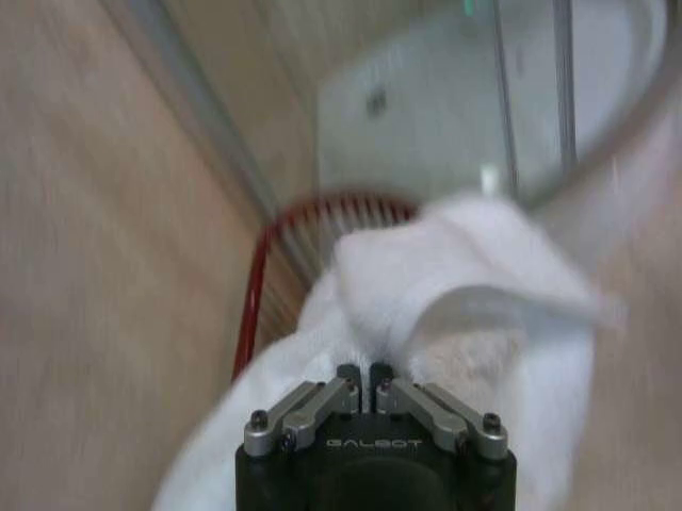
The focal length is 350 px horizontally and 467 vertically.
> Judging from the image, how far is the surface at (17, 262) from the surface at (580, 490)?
distance from the surface at (17, 262) to the surface at (580, 490) is roughly 0.643 metres
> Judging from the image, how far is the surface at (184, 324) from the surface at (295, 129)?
distance from the surface at (184, 324) to the surface at (295, 129) is roughly 0.237 metres
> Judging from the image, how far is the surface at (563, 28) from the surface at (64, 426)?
distance from the surface at (563, 28) to the surface at (64, 426) is roughly 0.613 metres
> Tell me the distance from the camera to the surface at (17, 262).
In camera coordinates, the surface at (17, 262) has a depth of 0.224 metres.
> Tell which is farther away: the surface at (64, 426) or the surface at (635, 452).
Measured from the camera, the farther of the surface at (64, 426) and the surface at (635, 452) is the surface at (635, 452).
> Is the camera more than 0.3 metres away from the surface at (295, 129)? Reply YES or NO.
YES
